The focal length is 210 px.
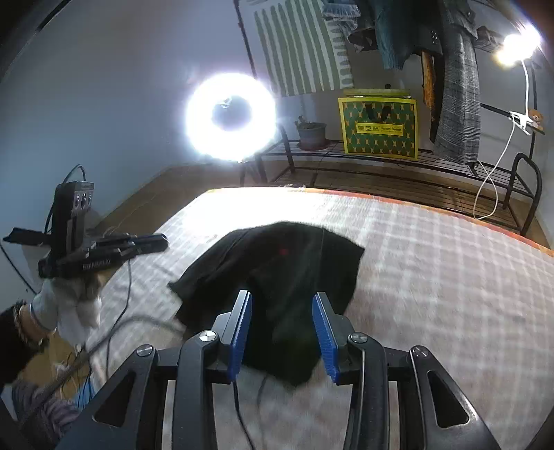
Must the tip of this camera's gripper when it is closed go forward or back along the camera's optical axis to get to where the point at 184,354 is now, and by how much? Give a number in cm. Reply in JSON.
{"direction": "back", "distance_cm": 6.3}

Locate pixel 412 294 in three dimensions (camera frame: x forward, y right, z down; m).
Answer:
(0.258, 0.202, 0.085)

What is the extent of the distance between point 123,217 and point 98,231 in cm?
36.7

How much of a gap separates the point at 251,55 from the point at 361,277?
45.60 inches

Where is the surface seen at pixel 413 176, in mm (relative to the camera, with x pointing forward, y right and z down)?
(1012, 798, -350)

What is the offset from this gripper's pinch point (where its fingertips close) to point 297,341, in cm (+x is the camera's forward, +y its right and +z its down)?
(9.2, 2.3, 8.3)

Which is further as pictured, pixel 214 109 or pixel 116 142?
pixel 116 142

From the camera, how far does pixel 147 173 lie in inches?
80.87

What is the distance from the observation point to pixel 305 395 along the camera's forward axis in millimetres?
200

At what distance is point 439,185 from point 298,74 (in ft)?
3.043

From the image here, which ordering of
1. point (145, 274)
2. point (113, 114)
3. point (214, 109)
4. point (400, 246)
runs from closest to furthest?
point (400, 246) < point (145, 274) < point (214, 109) < point (113, 114)

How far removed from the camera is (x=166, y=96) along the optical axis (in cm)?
183.4

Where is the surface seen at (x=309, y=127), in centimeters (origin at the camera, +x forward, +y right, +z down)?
(96.9, 16.8, -55.3)

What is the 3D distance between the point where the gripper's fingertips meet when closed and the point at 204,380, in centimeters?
7.8

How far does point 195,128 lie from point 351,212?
0.553m

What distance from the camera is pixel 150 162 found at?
2039 millimetres

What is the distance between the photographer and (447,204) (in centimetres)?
80.8

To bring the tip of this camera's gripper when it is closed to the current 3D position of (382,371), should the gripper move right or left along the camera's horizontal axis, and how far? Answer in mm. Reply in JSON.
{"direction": "right", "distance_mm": 36}

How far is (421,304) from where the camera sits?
24.0cm

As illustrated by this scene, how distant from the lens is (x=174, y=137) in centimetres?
215.9

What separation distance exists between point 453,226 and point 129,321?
2.363 feet

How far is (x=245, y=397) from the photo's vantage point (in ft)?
0.696

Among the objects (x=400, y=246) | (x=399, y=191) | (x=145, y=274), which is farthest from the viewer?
(x=399, y=191)

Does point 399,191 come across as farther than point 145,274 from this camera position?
Yes

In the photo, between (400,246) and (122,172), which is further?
(122,172)

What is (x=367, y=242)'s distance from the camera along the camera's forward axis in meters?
0.360

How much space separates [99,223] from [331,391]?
8.290ft
